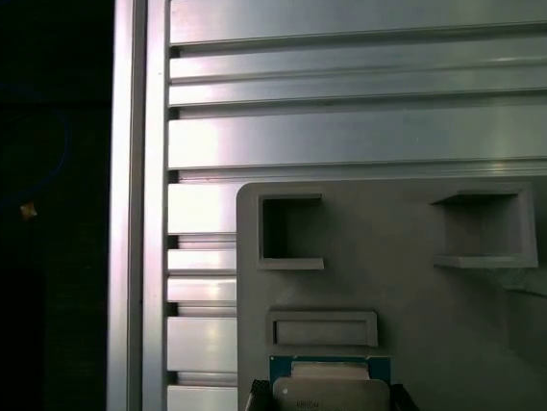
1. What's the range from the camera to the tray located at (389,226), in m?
~0.216m
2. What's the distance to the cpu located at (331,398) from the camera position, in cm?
~14.0cm
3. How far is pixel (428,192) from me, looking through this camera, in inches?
~8.4in
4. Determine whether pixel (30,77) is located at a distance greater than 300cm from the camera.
no
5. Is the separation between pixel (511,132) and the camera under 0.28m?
yes
